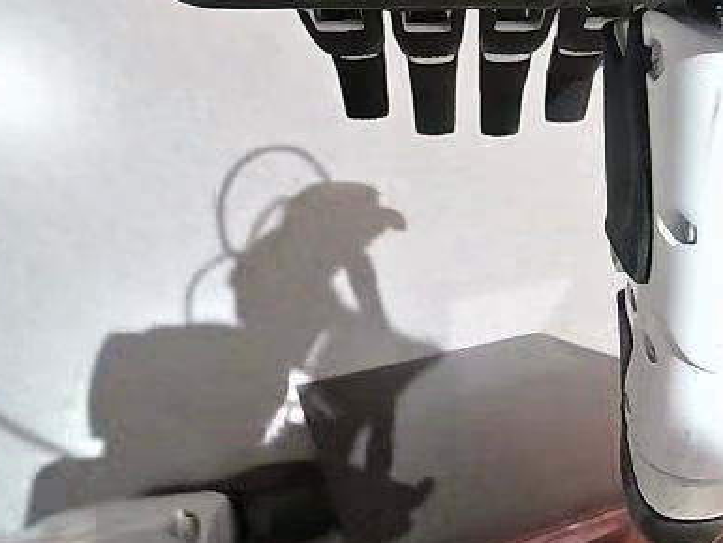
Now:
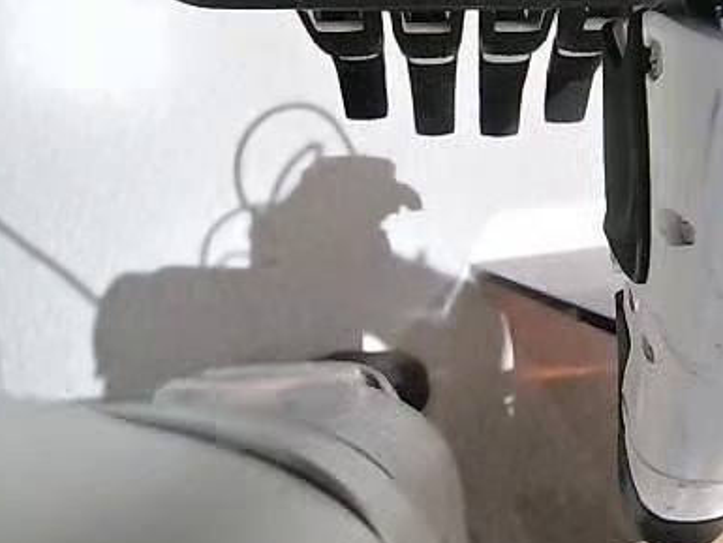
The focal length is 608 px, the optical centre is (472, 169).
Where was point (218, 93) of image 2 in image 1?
[11, 226]
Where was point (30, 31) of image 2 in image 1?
out of view
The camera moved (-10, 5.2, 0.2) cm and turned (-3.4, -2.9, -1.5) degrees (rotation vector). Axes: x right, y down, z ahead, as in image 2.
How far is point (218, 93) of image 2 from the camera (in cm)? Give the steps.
Match in image 1: (11, 226)
Lens distortion: small
With the camera's turn undone = (11, 226) rotated by (3.4, 2.9, 1.5) degrees = (58, 177)
Disparity in x = 58 - 218 = -160 px
Pixels from centre = 58 - 472 = -414 px
Depth = (focal length × move right - pixels from centre × move ahead) / disparity = (608 × (-10) - (-414) × 0.2) / (-160) = (-6080 - (-82.8)) / (-160) = -5997.2 / (-160) = 37.5 cm
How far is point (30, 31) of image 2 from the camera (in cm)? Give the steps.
Match in image 1: out of view, so can't triangulate
Depth by eye ≈ 35.6 cm
